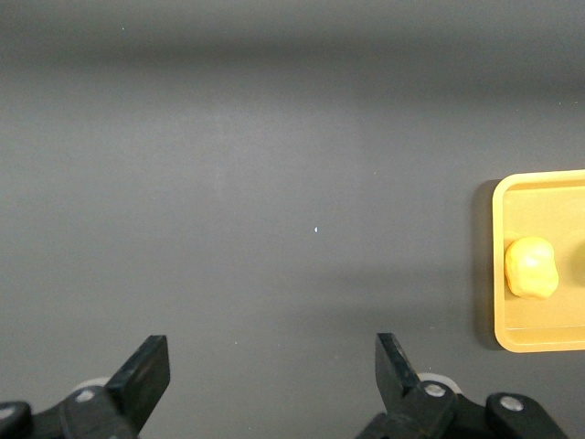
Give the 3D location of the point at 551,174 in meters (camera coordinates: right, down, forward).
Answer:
(0.369, -0.071, 0.505)

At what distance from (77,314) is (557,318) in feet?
2.481

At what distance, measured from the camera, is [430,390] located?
10.4 cm

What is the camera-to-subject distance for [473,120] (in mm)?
526

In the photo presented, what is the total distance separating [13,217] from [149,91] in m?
0.296

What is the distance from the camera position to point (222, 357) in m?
0.565

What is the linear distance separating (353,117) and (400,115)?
0.071 metres

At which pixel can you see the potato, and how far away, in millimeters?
(530, 266), 486 millimeters

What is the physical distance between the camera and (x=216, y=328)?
56.2cm

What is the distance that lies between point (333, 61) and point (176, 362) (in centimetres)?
52.8

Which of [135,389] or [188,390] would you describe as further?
[188,390]

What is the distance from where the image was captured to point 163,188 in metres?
0.546

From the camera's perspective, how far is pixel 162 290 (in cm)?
55.9

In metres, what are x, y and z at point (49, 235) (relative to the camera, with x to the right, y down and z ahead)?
(-0.390, 0.019, 0.557)

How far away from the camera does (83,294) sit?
563 mm

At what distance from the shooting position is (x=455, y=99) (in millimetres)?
524

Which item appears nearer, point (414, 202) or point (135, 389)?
point (135, 389)
